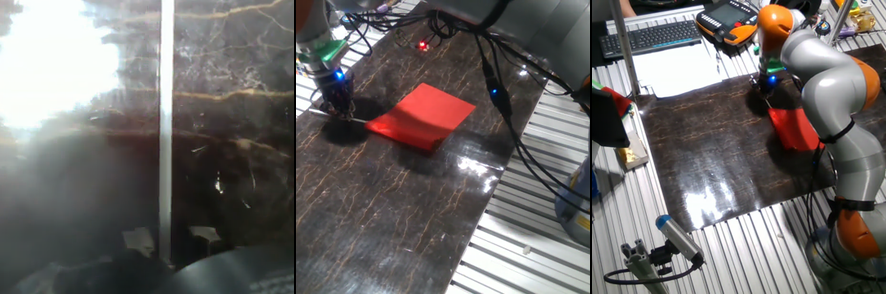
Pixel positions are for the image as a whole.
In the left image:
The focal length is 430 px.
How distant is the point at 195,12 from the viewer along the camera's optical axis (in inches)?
8.13

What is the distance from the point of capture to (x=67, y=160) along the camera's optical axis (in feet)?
0.666

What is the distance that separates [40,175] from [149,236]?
0.061 meters

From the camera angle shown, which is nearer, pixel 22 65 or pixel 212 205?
pixel 22 65

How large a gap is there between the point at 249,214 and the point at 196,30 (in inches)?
3.66

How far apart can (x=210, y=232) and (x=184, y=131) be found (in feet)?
0.170

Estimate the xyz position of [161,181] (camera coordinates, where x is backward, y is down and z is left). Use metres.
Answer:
(-0.212, 0.017, -0.007)

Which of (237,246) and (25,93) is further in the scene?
(237,246)

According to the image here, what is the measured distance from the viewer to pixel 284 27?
215 millimetres

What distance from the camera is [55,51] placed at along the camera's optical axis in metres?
0.197

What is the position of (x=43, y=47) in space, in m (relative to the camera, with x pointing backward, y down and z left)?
(-0.195, -0.046, 0.048)

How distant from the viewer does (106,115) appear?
204 mm

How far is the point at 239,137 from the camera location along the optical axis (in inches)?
8.54

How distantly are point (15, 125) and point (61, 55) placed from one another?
0.039 metres

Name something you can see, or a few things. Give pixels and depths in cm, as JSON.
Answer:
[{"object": "thin white stick", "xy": [166, 111], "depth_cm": 20.9}]

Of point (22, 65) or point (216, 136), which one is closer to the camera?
point (22, 65)

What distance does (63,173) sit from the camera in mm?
203

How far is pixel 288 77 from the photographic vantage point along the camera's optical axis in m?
0.218
